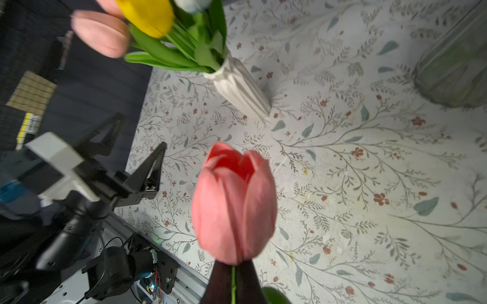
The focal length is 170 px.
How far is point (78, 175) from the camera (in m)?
0.196
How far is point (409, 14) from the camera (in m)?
0.295
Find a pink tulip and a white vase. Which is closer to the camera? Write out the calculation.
Pink tulip: pixel (229, 241), depth ≈ 6.9 cm
White vase: pixel (237, 87), depth ≈ 27.7 cm
Compare the depths: 6.9 < 27.7
Closer to the camera: pink tulip
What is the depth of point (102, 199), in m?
0.221
